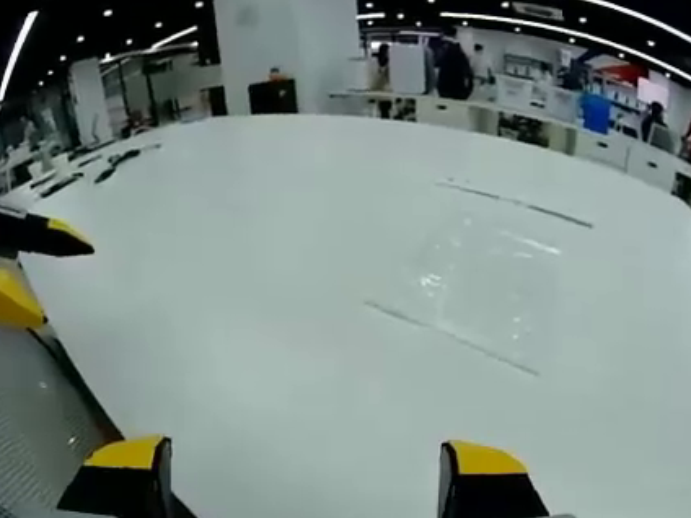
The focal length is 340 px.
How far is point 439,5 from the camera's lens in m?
5.045

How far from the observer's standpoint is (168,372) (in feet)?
0.766

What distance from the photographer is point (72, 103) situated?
13.344 feet

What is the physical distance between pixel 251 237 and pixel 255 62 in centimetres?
313.7

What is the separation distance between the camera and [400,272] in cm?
35.0

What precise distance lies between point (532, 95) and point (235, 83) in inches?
107.05

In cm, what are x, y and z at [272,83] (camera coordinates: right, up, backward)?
(-57.3, 150.0, -261.6)

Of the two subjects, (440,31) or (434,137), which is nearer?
(434,137)

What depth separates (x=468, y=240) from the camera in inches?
16.07

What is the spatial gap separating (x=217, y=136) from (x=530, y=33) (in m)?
7.014

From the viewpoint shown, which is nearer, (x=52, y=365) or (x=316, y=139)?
(x=52, y=365)

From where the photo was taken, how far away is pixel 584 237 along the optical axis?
0.426 meters

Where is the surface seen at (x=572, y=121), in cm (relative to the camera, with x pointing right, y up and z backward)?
(169.8, 101.7, -198.6)

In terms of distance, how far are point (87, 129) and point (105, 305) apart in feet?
20.669

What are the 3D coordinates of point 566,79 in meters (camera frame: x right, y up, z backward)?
(4.306, 3.430, -4.910)

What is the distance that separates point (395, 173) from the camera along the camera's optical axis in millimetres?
634

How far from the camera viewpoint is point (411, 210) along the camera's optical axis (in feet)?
1.581

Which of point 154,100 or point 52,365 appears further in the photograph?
point 154,100

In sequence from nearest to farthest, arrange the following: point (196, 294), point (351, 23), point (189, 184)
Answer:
point (196, 294) < point (189, 184) < point (351, 23)

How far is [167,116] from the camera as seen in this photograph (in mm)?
5342

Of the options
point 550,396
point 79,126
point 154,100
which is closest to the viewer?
point 550,396

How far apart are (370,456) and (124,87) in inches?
266.73

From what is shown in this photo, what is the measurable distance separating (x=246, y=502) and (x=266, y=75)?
3328mm
